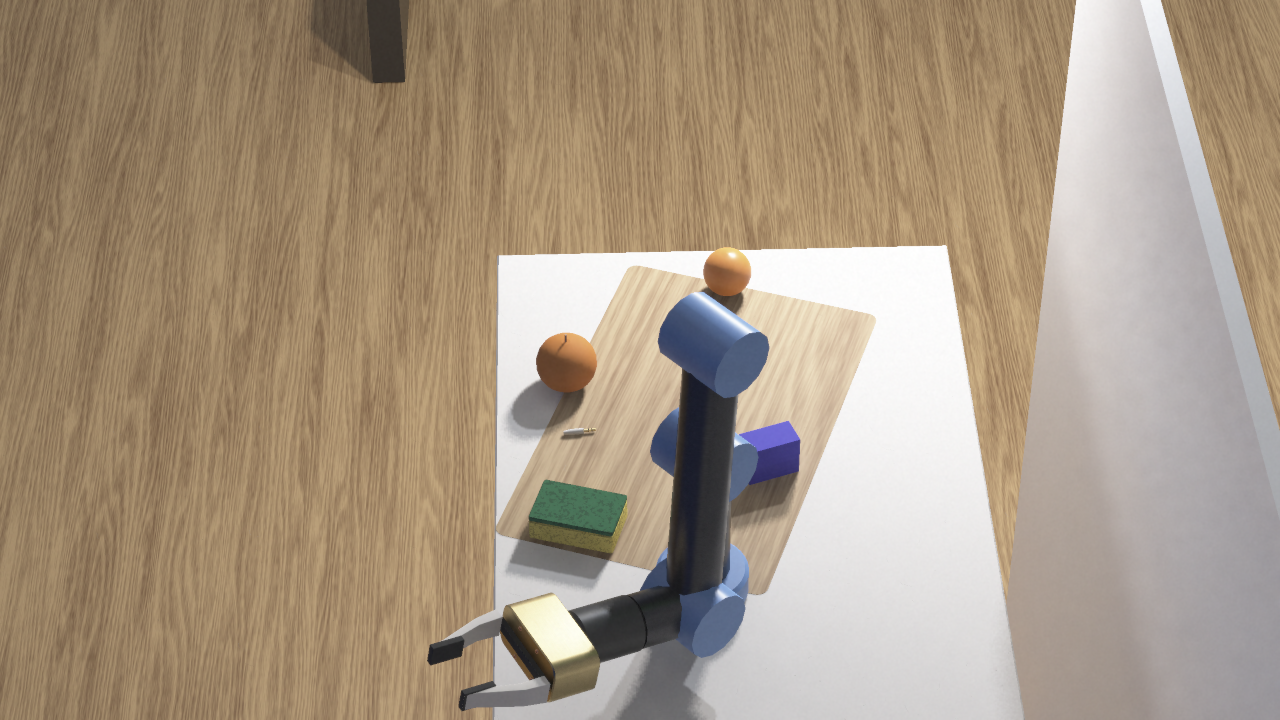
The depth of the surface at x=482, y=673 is 4.17 m.
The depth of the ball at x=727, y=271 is 3.40 m.
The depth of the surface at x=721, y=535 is 2.93 m.
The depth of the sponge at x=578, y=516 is 3.13 m.
